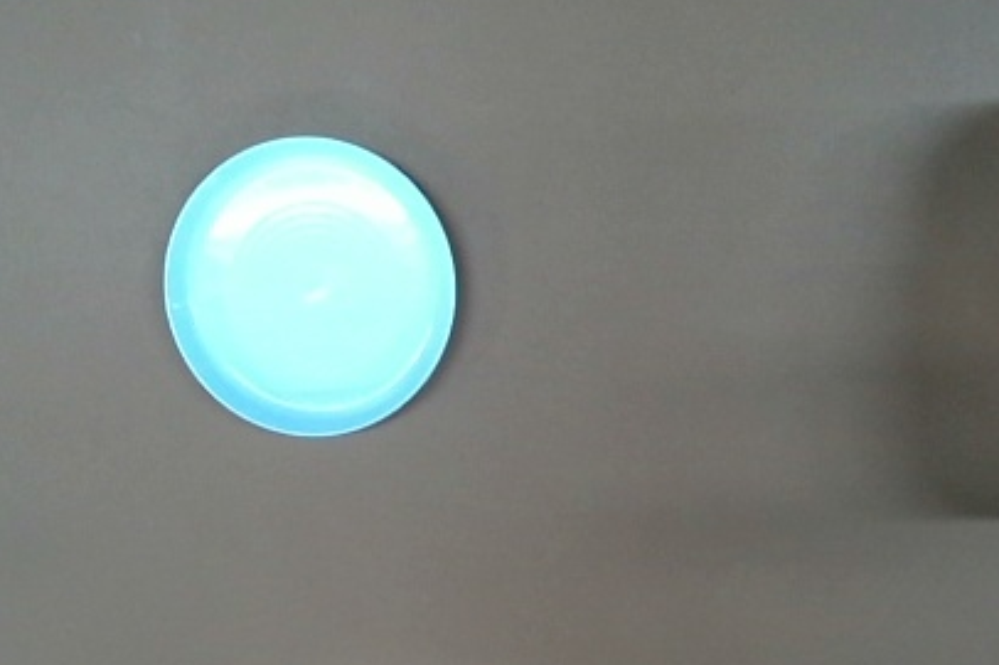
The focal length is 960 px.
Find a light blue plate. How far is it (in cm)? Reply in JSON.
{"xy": [308, 262], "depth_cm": 60.3}
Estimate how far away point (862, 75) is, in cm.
56.8
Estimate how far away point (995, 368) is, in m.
0.596
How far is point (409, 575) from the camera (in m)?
0.646
